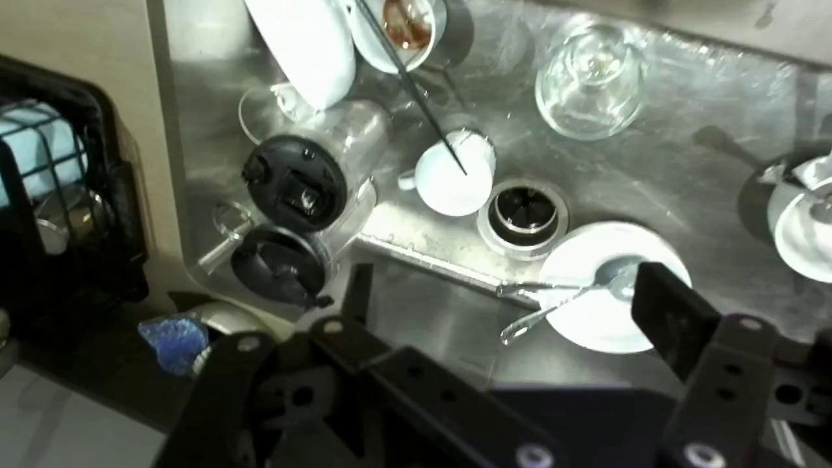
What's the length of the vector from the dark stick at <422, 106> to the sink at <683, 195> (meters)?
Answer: The distance is about 0.316 m.
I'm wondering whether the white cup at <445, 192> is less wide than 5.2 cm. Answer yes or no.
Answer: no
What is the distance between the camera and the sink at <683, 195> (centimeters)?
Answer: About 54.5 cm.
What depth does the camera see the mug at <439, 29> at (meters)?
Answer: About 0.504 m from the camera.
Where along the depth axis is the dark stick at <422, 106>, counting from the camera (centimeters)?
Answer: Close to 55.9 cm.
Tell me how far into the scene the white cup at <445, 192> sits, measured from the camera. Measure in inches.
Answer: It's about 21.9 in away.
